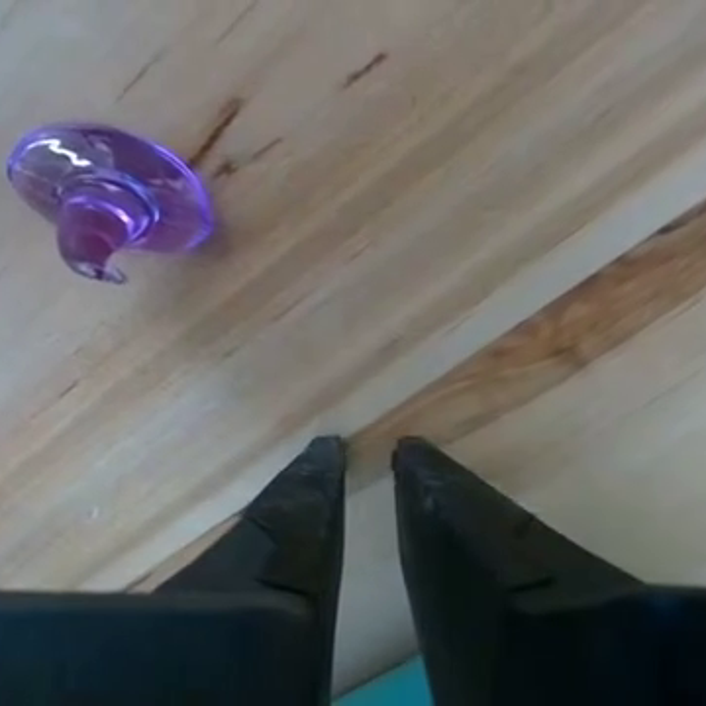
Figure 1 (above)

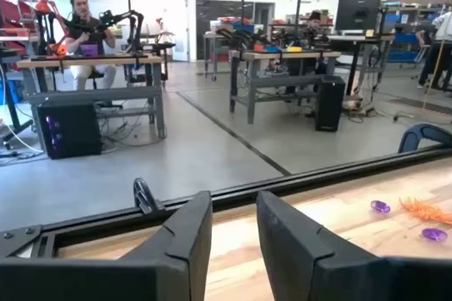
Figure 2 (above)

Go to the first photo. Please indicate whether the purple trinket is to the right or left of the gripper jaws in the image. left
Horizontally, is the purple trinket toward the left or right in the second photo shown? right
